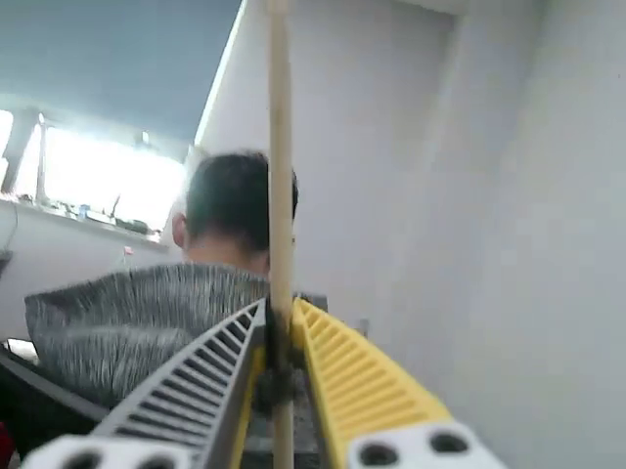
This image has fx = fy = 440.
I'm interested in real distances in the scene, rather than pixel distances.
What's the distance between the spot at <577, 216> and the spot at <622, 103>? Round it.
35 cm
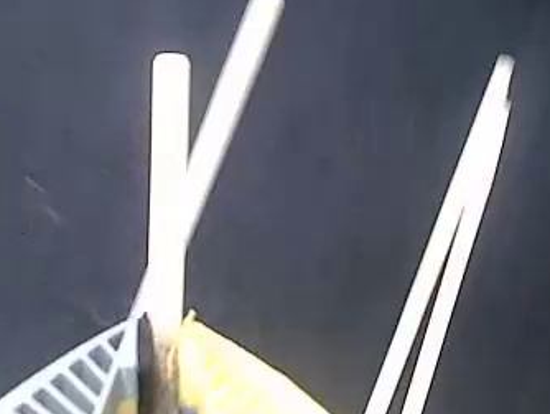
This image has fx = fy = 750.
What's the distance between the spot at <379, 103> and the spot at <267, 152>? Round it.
4 cm
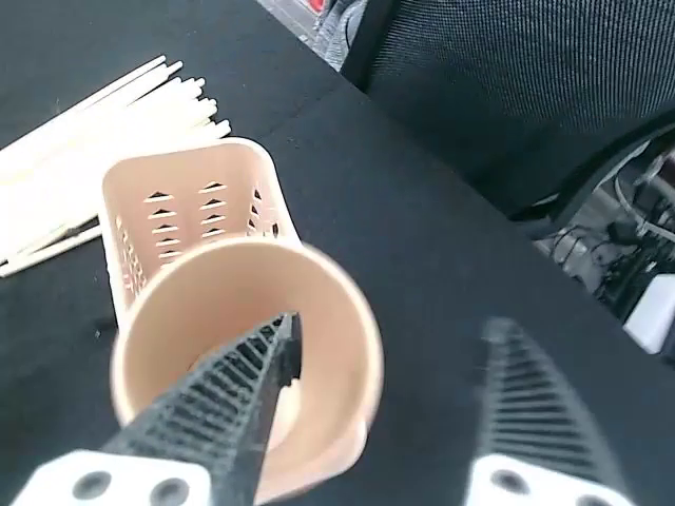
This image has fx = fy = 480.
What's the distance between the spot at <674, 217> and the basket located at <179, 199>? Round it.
147 cm
